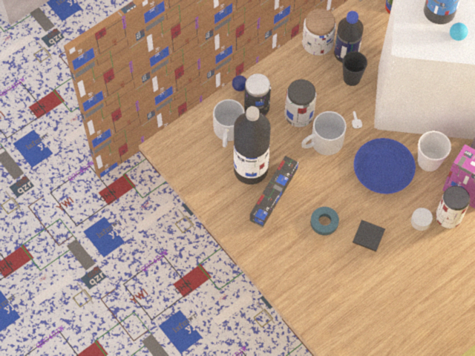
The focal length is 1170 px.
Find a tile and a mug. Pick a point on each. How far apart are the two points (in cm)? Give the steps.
Tile: pixel (369, 235), depth ≈ 291.4 cm
Mug: pixel (226, 119), depth ≈ 305.5 cm
Offset across the image ≈ 46.3 cm
Depth offset = 305.5 − 291.4 = 14.1 cm
Total distance = √(offset across the image² + depth offset²) = √(46.3² + 14.1²) = 48.4 cm
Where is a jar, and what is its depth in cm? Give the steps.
Position in the image: (318, 32)
Edge pixels: (315, 54), (322, 9)
Size in the image = √((322 − 315)² + (54 − 9)²) = 46 px
Physical size ≈ 12.4 cm
Depth = focal length × physical size / size in the image = 1170 × 12.4 / 46 = 315.4 cm
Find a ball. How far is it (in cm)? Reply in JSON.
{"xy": [239, 83], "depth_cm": 305.8}
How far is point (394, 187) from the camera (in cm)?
296.5
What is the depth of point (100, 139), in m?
3.52
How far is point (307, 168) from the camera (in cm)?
300.0
